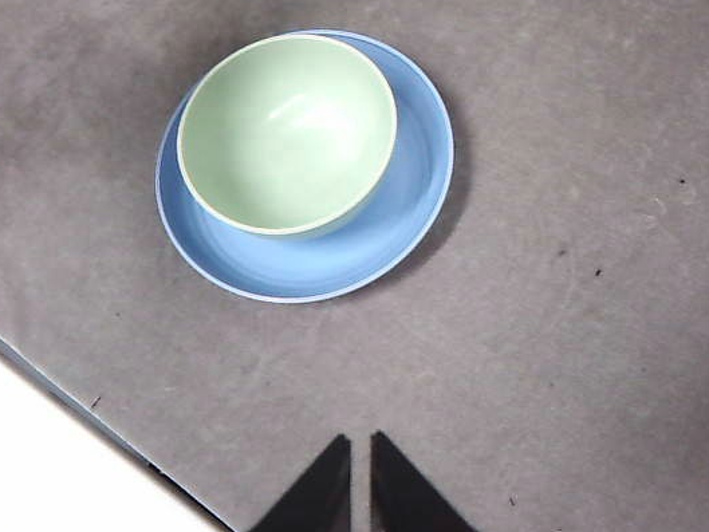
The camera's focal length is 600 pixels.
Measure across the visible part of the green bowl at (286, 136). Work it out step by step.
True size: about 13.8 cm
Edges: (178, 135), (394, 135)
Size in the image = 394 - 178 = 216 px
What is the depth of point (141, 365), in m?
0.420
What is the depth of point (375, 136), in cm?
40.3
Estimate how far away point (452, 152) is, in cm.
40.1
